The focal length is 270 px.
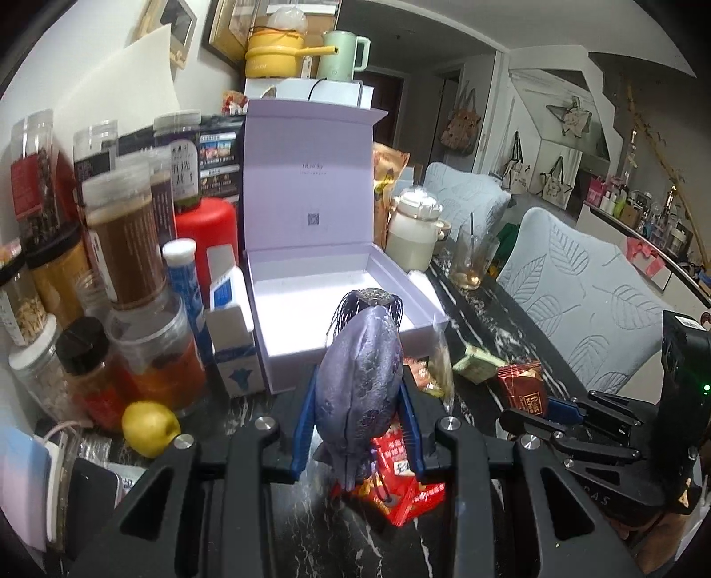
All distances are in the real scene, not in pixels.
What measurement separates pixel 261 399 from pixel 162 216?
0.681ft

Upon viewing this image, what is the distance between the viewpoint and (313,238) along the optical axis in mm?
435

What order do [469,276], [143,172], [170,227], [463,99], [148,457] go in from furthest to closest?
[463,99], [469,276], [170,227], [148,457], [143,172]

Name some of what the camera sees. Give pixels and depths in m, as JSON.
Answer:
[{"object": "red canister", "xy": [207, 236], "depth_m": 0.264}, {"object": "lemon", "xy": [149, 427], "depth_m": 0.161}, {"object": "purple silk pouch", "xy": [362, 378], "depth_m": 0.085}, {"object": "open lilac box", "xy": [296, 314], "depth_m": 0.379}]

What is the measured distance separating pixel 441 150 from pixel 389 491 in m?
3.06

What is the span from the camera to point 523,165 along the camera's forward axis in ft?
5.70

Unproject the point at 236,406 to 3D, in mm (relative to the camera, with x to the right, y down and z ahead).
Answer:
(-122, 109, 250)

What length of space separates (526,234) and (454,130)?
6.493 ft

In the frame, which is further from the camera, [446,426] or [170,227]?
[170,227]

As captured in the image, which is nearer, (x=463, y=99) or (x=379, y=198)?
(x=379, y=198)

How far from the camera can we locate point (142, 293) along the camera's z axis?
0.17m

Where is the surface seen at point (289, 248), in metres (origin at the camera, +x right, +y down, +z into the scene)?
(-0.103, -0.084, 0.422)

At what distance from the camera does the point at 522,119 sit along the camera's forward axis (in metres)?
1.53

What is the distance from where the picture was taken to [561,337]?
0.44 m

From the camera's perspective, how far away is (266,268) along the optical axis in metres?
0.42

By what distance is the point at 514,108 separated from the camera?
1470 mm

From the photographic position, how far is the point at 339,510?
181mm

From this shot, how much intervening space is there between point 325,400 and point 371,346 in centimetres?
2.5
